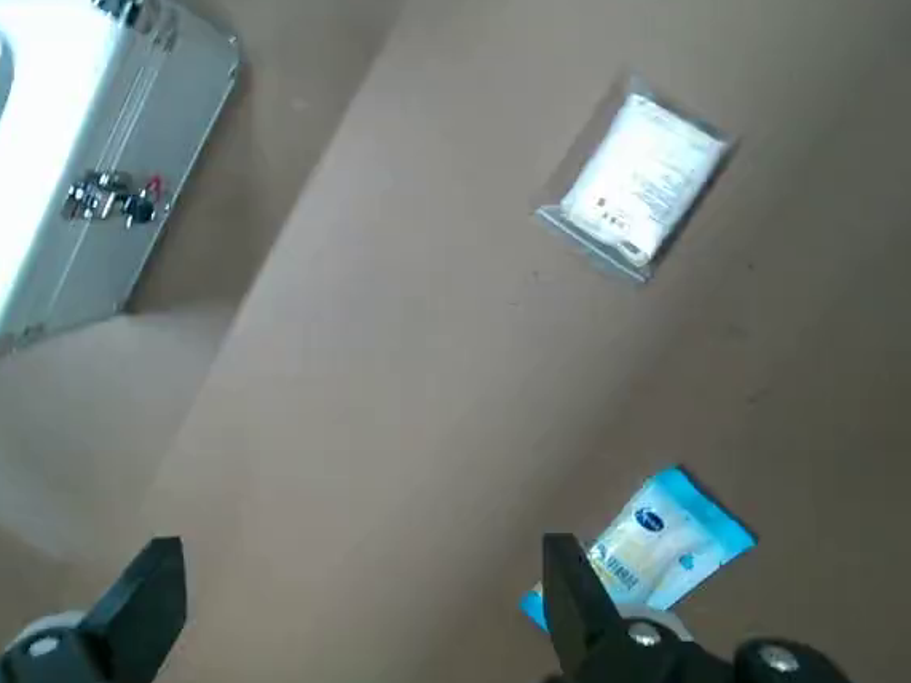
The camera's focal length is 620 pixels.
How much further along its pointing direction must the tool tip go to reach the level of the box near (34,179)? around 20.9cm
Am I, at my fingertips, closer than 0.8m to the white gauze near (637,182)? yes
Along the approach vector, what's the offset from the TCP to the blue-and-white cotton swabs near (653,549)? around 32.3cm
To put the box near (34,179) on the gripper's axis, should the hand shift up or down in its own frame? up
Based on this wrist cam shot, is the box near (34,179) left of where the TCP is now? yes
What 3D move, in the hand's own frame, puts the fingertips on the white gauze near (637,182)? 17.1cm to the right; 12.1cm up; 29.0cm forward
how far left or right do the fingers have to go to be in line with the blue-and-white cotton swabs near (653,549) 20.9cm to the right
